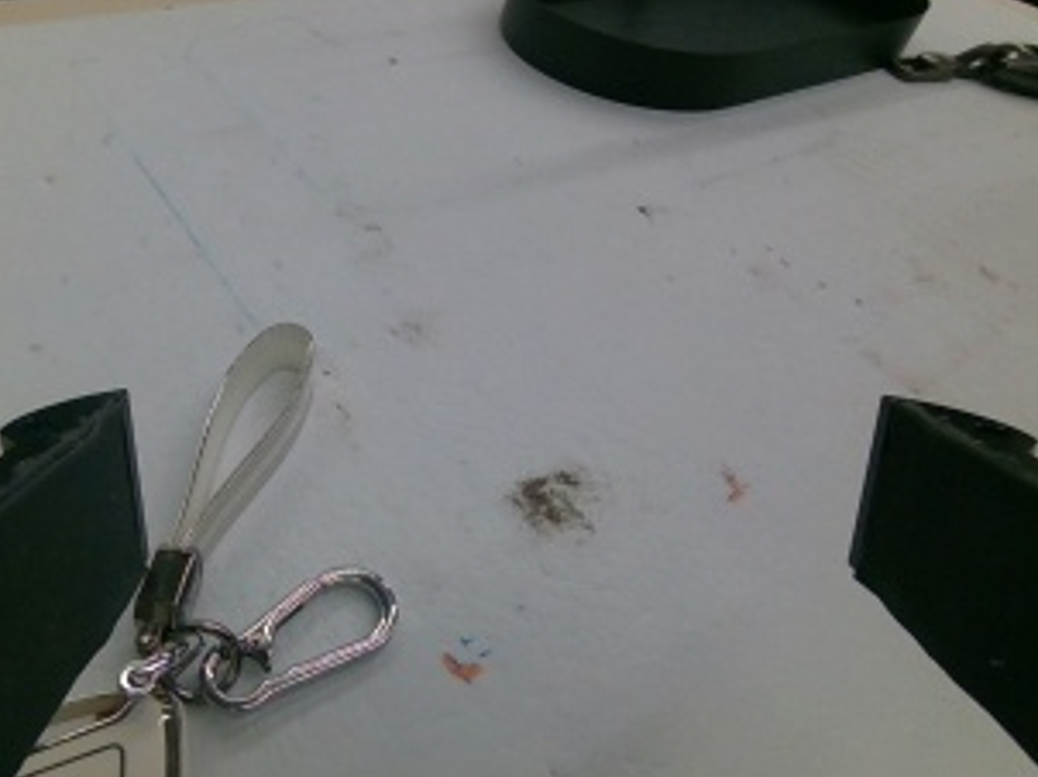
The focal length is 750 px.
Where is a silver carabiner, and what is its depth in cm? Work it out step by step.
Location: (345, 579)
Opposite edges: (204, 684), (391, 590)
Span in the image = √((391 − 204)² + (684 − 590)²) = 209 px
Physical span ≈ 4.5 cm
Depth = focal length × physical span / span in the image = 750 × 4.5 / 209 = 16.1 cm
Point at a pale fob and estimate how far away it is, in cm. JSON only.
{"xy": [111, 751], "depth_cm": 14.4}
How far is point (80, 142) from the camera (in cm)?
29.2
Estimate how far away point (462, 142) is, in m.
0.329
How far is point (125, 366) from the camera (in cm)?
21.6
